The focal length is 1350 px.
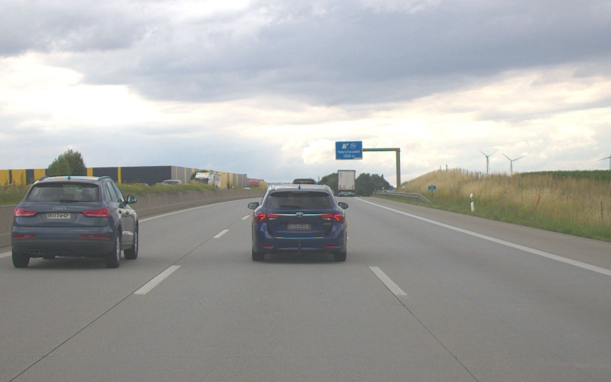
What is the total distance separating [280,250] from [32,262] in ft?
14.0

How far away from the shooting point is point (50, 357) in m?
11.5

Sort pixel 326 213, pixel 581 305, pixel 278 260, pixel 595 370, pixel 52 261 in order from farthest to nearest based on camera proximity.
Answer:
pixel 278 260 > pixel 326 213 > pixel 52 261 > pixel 581 305 > pixel 595 370

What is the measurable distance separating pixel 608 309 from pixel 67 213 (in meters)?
8.48

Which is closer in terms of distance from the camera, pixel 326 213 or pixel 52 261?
pixel 52 261

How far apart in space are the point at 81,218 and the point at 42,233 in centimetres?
63

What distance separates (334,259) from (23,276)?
6827 millimetres

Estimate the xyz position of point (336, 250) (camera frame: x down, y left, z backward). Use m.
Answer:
(1.00, -0.52, -22.78)

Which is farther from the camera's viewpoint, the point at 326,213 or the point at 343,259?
the point at 343,259

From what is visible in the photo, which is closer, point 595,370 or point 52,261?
point 595,370

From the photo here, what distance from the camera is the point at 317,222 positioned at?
22809 mm

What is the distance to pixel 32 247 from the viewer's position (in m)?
20.2

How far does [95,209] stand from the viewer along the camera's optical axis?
67.0 feet

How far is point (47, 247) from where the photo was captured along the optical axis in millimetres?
20277

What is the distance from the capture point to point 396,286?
757 inches

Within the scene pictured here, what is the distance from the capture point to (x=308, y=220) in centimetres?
2281

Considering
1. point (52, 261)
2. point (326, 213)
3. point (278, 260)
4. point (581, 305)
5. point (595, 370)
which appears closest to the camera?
point (595, 370)

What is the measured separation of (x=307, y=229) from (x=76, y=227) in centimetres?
430

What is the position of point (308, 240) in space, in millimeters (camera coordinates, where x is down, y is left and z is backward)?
(838, -45, -22731)

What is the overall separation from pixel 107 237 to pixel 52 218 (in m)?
0.87

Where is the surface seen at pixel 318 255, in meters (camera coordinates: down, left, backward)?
(1.08, -0.22, -22.85)

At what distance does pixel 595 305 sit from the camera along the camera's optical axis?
54.5 feet

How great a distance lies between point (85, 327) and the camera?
13.8 m
